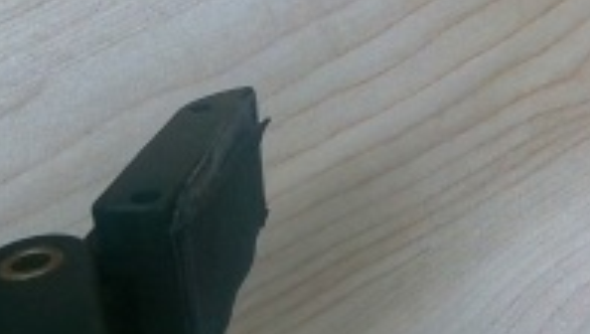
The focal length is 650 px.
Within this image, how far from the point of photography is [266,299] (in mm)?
164

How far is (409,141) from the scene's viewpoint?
0.170 m

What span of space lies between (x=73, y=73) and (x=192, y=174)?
103 millimetres

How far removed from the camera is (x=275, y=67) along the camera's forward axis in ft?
0.572

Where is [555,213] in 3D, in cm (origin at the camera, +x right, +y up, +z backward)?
(7.0, -1.3, -16.7)

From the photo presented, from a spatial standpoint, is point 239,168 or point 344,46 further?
point 344,46

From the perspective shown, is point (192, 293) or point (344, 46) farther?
point (344, 46)

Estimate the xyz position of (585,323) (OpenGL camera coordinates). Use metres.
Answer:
(0.077, -0.042, -0.162)

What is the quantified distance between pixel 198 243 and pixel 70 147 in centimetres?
10.1

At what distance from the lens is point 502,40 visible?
0.175 meters

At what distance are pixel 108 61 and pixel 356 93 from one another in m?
0.064

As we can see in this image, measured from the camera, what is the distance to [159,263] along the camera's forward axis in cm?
7.9

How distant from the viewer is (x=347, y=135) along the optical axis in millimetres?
171

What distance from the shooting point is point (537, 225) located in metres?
0.166

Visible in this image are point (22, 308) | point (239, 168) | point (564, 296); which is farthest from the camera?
point (564, 296)

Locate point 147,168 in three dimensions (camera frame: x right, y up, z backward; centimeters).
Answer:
(-1.8, 0.0, -8.7)

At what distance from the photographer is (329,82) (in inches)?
6.83

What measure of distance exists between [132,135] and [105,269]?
96 millimetres

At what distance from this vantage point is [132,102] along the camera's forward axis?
17.3 cm

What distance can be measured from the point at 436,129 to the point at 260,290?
0.062 meters

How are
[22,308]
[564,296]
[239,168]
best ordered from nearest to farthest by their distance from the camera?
[22,308], [239,168], [564,296]

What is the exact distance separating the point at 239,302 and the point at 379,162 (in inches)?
1.96
